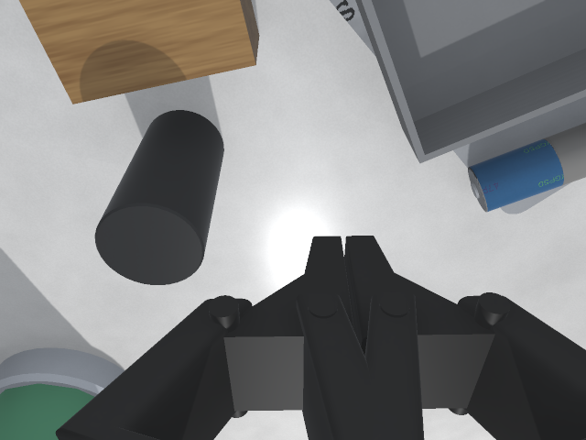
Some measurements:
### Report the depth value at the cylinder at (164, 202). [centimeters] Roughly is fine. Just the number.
13

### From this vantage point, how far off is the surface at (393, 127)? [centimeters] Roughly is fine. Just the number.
19

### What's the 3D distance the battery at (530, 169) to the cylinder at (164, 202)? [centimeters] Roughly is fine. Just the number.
14

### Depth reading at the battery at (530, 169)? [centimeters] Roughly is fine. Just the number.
18

